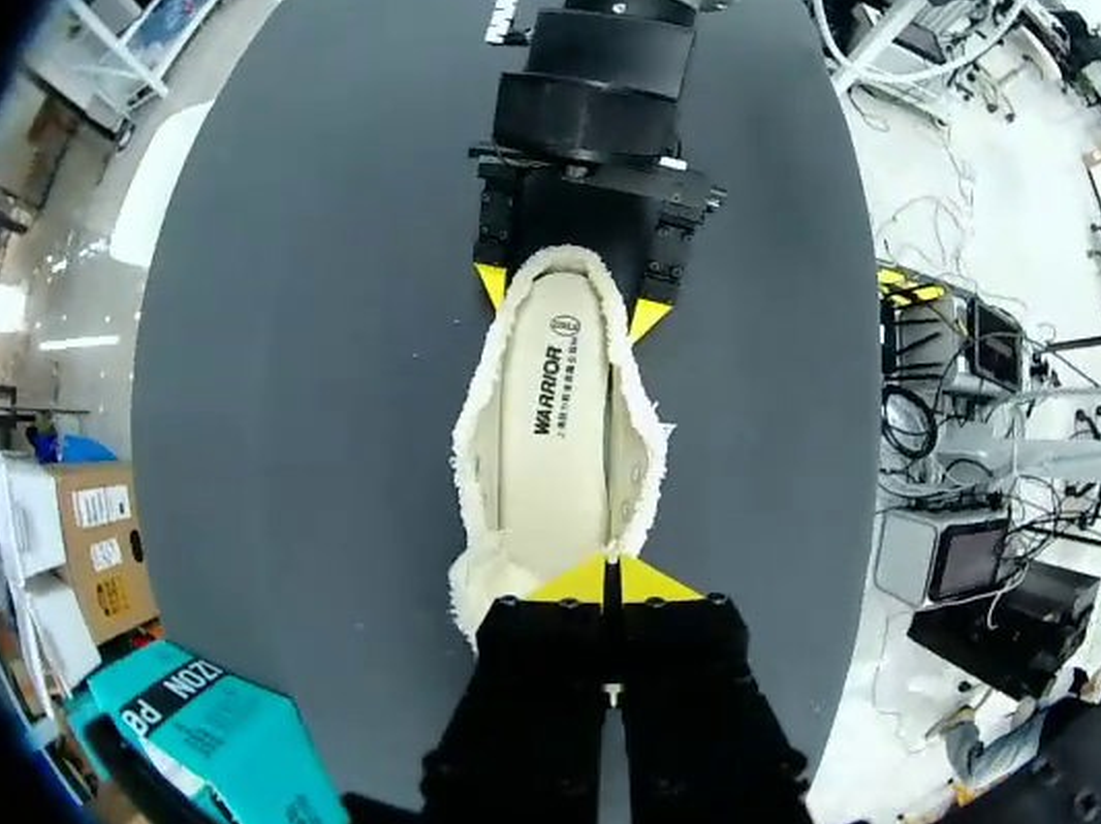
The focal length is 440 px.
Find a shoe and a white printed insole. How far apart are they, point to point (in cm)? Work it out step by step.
Shoe: pixel (558, 442), depth ≈ 24.8 cm
White printed insole: pixel (554, 374), depth ≈ 24.7 cm
Gap in the image plane ≈ 3.9 cm
Depth gap = 24.8 - 24.7 = 0.1 cm
Straight-line distance = √(gap in the image plane² + depth gap²) = √(3.9² + 0.1²) = 3.9 cm
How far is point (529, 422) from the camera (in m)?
0.246
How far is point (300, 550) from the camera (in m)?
0.248
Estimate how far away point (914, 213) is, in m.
1.166
